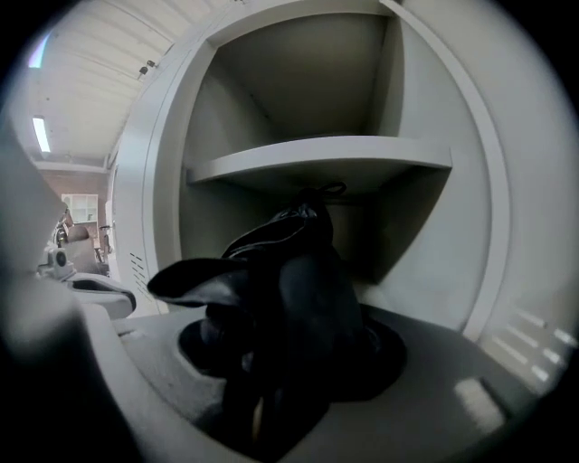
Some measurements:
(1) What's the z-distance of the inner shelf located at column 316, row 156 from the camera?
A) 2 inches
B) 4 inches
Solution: B
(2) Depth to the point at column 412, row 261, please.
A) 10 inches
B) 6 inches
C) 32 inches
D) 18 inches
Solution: B
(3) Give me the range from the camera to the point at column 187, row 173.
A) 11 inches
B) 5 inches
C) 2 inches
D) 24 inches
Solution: B
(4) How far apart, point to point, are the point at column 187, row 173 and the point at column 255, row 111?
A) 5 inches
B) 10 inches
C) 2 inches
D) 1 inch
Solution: B
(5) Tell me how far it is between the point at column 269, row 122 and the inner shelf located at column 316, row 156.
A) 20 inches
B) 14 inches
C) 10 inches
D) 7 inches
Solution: B
